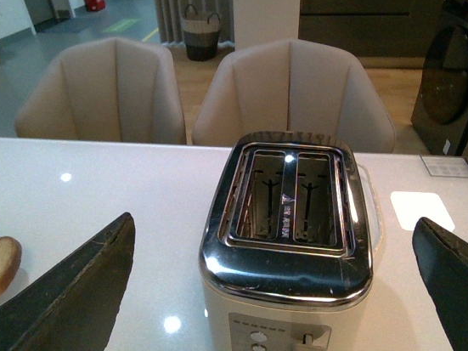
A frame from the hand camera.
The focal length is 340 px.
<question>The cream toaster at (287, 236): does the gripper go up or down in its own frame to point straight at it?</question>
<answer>down</answer>
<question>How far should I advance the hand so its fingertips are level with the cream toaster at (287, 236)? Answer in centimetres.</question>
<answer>14.8 centimetres</answer>
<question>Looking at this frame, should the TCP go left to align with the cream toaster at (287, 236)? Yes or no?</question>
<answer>no</answer>
